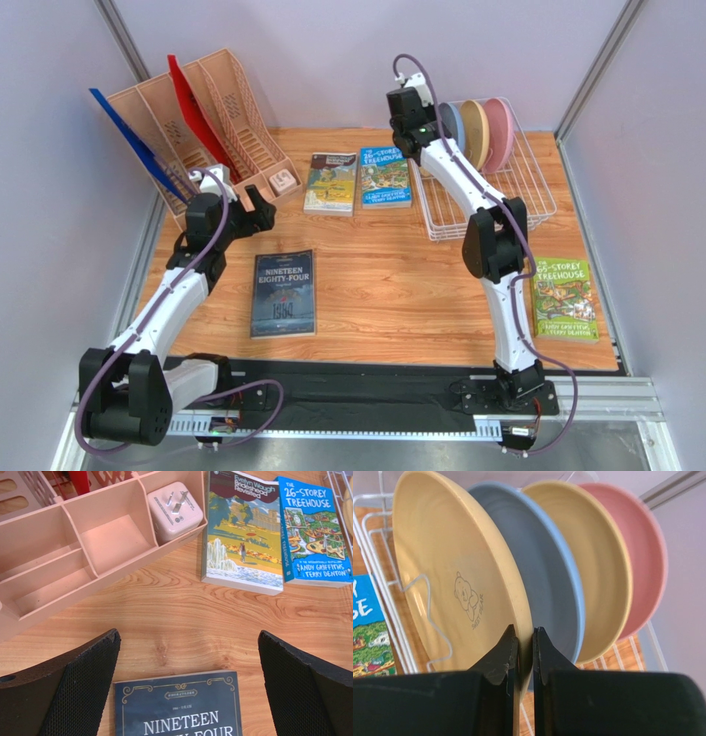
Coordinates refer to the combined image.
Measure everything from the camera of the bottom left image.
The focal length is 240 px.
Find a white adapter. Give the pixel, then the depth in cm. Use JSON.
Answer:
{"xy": [174, 509], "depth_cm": 28.3}

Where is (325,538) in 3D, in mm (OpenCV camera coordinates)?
(269, -118, 416)

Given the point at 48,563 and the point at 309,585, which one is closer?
the point at 48,563

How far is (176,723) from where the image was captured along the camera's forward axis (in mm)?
266

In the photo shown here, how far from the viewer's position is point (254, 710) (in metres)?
0.320

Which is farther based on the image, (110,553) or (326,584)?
(326,584)

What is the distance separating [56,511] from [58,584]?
0.275 feet

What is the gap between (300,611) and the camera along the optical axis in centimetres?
38.9

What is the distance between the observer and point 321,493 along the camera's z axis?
0.442 m

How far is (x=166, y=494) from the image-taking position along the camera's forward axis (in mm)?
284

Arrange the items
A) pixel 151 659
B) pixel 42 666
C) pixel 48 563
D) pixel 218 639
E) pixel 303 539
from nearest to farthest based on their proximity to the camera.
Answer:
1. pixel 42 666
2. pixel 48 563
3. pixel 151 659
4. pixel 218 639
5. pixel 303 539

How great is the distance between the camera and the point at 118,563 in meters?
0.283

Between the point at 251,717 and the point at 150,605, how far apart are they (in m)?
0.204

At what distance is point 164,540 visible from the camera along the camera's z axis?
0.294 metres

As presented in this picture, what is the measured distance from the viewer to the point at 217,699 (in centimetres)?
28.4

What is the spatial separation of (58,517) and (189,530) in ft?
0.483

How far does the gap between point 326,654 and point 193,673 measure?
0.828 ft

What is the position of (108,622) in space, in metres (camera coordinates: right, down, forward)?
(-0.081, 0.022, 0.290)
